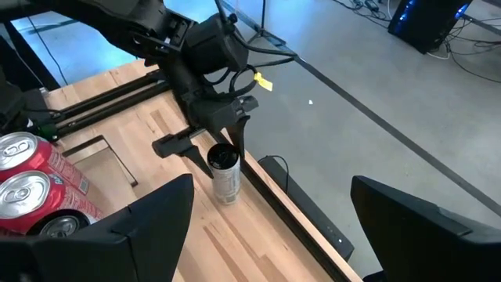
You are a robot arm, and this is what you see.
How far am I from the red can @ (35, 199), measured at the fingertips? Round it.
Roughly 29 centimeters.
